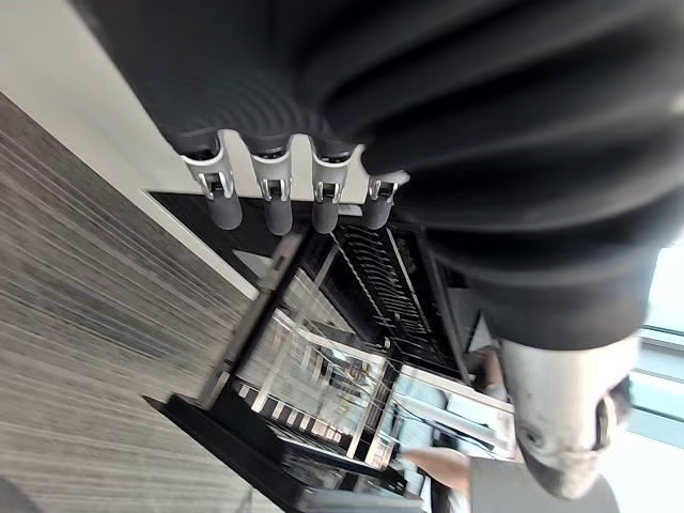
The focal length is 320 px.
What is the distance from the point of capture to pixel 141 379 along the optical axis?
0.788 metres

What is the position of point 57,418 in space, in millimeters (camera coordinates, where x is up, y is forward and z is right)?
(-311, 652, -602)

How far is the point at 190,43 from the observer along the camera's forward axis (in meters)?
0.067

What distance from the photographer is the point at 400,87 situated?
7.4cm

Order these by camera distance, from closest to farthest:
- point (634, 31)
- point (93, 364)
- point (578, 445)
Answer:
point (634, 31)
point (578, 445)
point (93, 364)

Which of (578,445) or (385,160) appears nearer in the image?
(385,160)

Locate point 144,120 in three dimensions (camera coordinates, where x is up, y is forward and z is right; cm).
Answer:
(17.4, 38.8, -24.9)

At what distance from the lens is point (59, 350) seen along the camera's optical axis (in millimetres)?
639

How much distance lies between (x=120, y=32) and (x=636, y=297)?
16.0cm

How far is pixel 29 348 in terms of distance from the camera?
597 millimetres

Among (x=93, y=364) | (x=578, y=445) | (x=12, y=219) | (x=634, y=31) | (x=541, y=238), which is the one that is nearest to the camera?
(x=634, y=31)

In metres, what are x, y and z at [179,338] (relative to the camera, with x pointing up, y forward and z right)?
(-0.191, 0.854, -0.457)

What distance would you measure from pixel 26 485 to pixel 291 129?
93.9 centimetres

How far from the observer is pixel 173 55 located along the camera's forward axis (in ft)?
0.226

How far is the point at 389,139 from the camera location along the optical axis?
8.8 cm

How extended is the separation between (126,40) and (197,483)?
1.225 m

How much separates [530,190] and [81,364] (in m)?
0.884

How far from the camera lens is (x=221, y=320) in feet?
3.126

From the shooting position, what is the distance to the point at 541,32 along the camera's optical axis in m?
0.062

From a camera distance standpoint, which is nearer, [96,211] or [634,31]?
[634,31]

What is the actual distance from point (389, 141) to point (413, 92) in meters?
0.015

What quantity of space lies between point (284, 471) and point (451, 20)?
0.316 metres

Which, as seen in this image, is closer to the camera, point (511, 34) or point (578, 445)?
point (511, 34)
